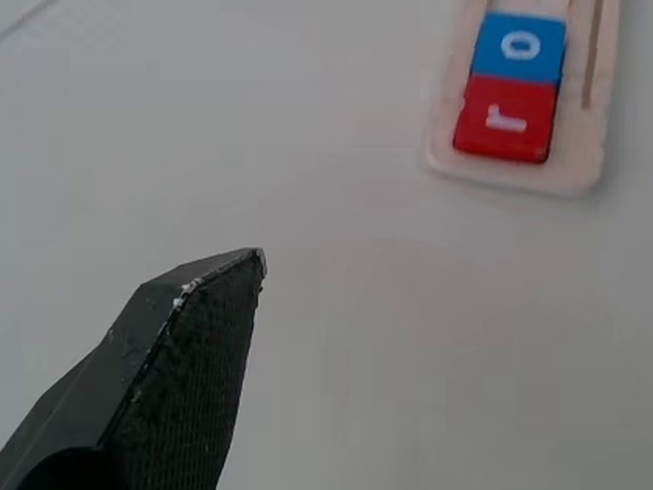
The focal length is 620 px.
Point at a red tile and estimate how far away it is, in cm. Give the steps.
Location: (507, 114)
Endpoints: (462, 113), (551, 125)
Span in the image = √((551 − 462)² + (125 − 113)²) = 90 px
True span ≈ 3.1 cm
Distance = focal length × true span / span in the image = 620 × 3.1 / 90 = 21.4 cm
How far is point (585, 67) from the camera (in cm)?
22.6
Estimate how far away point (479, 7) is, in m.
0.242
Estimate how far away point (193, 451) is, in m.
0.071
